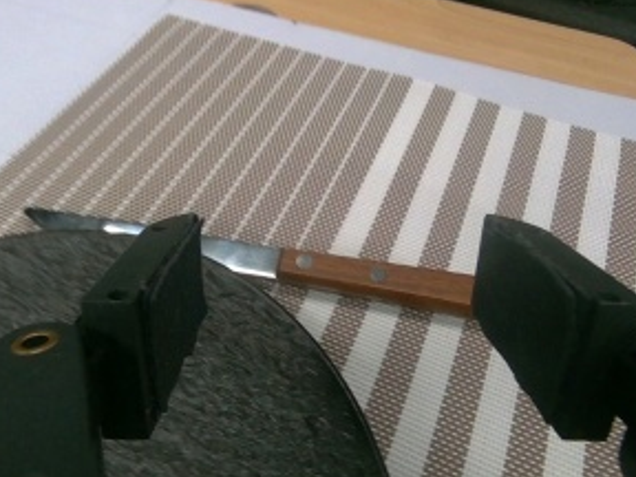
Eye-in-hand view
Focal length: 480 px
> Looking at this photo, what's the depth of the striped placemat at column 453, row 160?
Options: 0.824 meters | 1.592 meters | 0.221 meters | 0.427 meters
0.221 meters
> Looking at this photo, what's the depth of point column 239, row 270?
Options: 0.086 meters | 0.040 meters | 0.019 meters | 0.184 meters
0.184 meters
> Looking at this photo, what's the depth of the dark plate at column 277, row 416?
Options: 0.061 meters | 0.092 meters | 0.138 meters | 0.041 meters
0.138 meters
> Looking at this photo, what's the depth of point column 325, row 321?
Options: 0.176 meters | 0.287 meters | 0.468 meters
0.176 meters
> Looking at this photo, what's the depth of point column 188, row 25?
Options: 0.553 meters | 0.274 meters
0.274 meters
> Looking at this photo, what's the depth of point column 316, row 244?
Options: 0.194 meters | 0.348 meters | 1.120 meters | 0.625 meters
0.194 meters
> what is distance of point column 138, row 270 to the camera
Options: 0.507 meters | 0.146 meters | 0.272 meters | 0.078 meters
0.078 meters
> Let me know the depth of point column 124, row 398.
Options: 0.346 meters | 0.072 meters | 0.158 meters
0.072 meters
